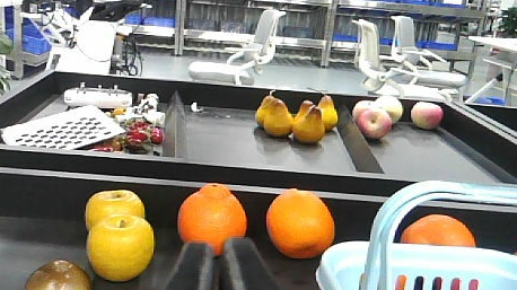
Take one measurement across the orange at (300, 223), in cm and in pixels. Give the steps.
Physical size ~ 8.7 cm
Endpoints: (277, 247), (322, 202)
Size in pixels = sqrt((322 - 277)**2 + (247 - 202)**2) = 64 px
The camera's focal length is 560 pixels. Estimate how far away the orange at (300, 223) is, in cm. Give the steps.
Depth = focal length * physical size / size in pixels = 560 * 8.7 / 64 = 76.1 cm
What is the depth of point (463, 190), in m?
0.361
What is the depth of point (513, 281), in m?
0.480
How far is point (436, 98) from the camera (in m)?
1.635
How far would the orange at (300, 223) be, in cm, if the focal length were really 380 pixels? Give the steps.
Depth = focal length * physical size / size in pixels = 380 * 8.7 / 64 = 51.7 cm
